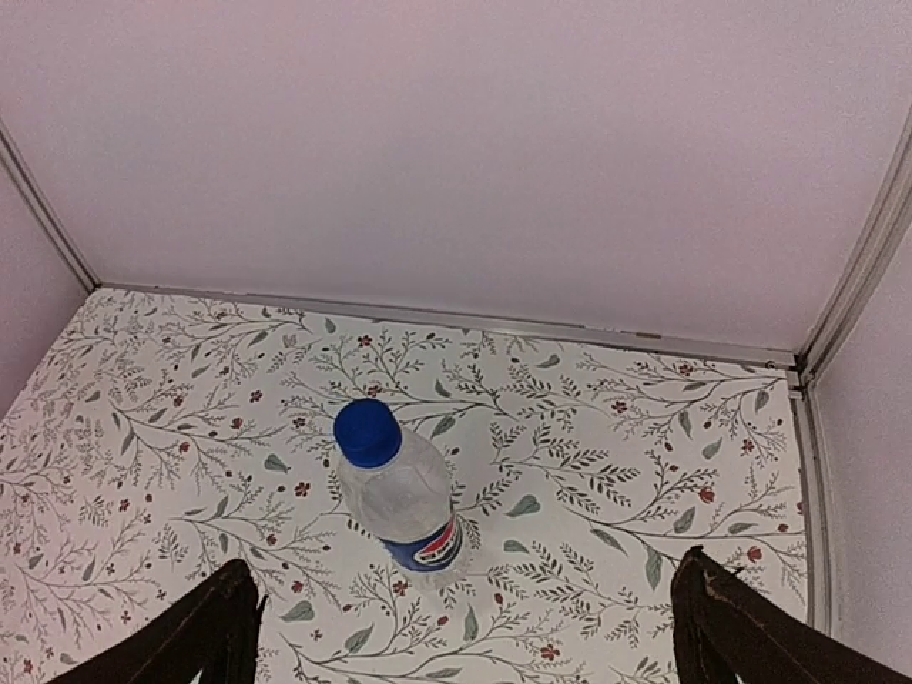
Side to side, the width of the blue cap is about 3 cm.
The distance between the lens and the small bottle is 23 cm.
